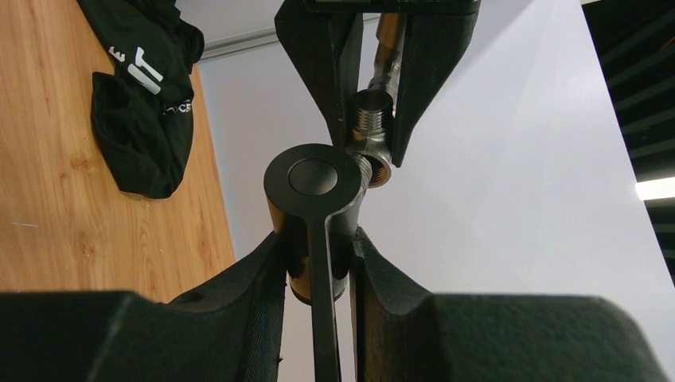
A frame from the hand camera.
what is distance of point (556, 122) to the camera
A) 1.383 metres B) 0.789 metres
B
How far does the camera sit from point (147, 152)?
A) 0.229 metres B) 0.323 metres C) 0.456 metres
C
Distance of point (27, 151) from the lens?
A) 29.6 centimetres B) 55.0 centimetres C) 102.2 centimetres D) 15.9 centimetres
A
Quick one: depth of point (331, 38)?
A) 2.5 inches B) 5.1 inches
B
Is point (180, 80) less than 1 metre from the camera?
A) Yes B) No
A
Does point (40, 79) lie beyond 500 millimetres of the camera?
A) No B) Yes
A
